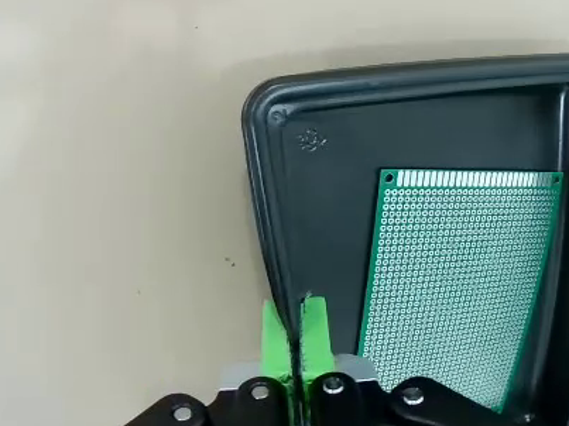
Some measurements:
From the viewpoint of this photo, the spot at (233,30) is 13 cm away.
The direct distance between the spot at (242,193) and the spot at (31,57) works out to 7 cm.
Comparing how far the spot at (469,344) and the spot at (383,114) are from the camera, the nearer is the spot at (383,114).
Comparing the spot at (436,271) with the spot at (31,57), the object at greater depth is the spot at (436,271).
The segment joining the spot at (383,114) and the spot at (412,335) has a length of 8 cm.
The camera is separated from the spot at (412,335) by 17 cm.
The range from the camera to the spot at (242,193) is 15 cm.
